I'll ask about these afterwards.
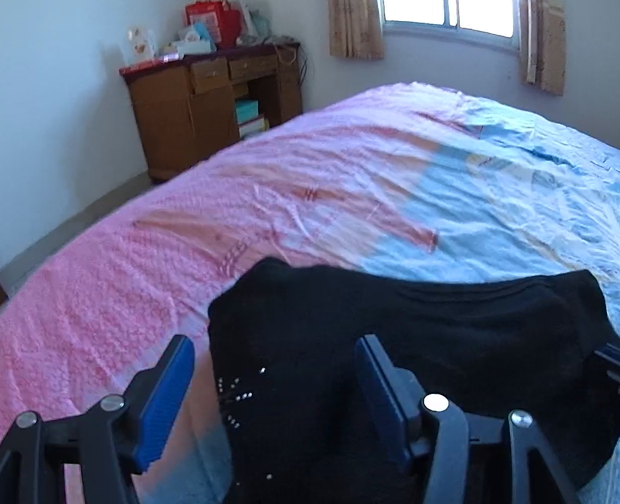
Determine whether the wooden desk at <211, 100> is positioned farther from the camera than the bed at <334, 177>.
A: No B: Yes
B

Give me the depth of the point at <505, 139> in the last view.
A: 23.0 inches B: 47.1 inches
A

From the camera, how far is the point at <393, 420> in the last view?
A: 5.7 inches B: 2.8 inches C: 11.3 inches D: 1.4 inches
B

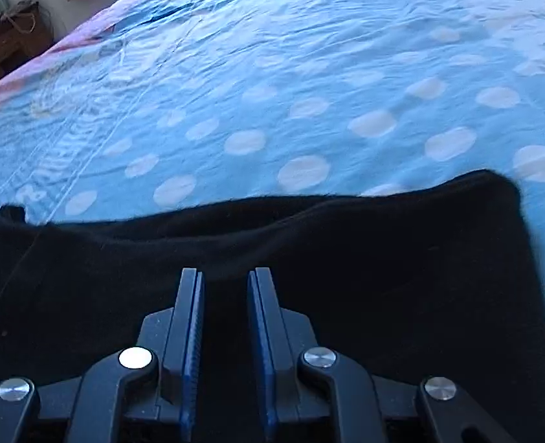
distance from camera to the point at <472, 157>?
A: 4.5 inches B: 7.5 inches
B

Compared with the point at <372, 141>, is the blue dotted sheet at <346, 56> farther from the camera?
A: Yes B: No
A

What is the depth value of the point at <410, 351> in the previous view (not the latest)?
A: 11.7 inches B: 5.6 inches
B

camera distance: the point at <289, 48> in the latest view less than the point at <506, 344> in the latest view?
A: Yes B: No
B

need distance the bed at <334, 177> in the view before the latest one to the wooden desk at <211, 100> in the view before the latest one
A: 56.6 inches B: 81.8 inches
A

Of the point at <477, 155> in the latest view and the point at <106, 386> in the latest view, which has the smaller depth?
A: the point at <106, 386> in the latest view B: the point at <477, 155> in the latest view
A

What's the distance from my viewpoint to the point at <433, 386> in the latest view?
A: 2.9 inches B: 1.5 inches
A

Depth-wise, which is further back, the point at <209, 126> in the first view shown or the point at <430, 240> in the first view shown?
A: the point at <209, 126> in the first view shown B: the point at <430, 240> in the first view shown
A

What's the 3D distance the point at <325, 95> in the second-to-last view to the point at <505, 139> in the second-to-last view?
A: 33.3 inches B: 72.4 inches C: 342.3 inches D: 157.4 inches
B

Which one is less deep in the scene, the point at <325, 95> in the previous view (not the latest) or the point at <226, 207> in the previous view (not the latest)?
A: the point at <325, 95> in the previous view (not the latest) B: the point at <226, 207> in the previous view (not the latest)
B

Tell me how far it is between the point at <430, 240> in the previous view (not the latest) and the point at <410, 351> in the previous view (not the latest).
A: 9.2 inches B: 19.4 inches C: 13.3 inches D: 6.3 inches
D

